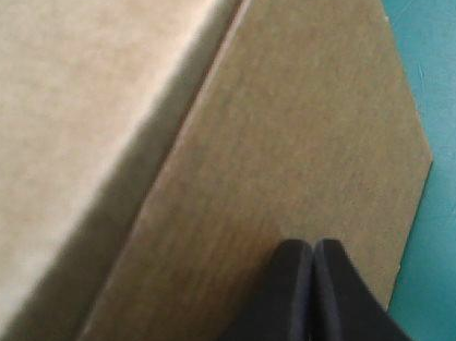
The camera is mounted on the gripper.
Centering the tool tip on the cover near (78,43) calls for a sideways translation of 3.7 centimeters to the left.
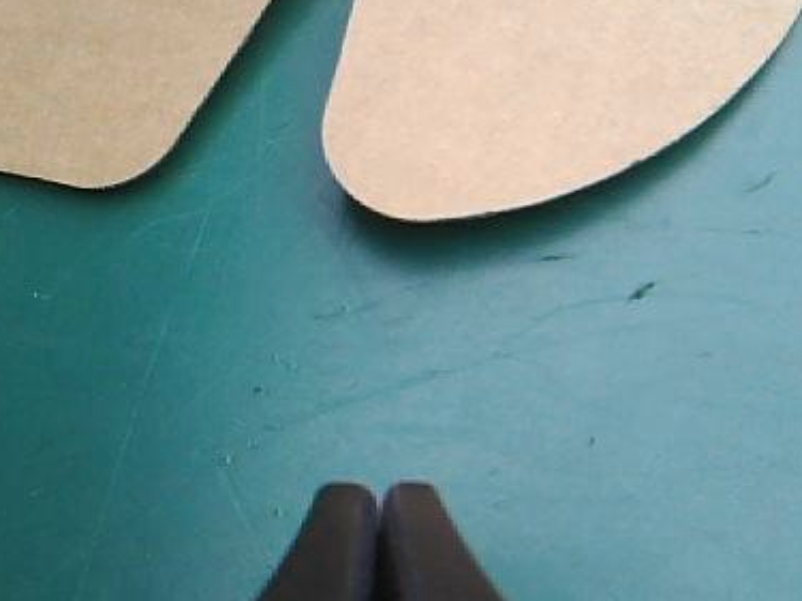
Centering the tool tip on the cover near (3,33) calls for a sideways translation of 8.5 centimeters to the left.
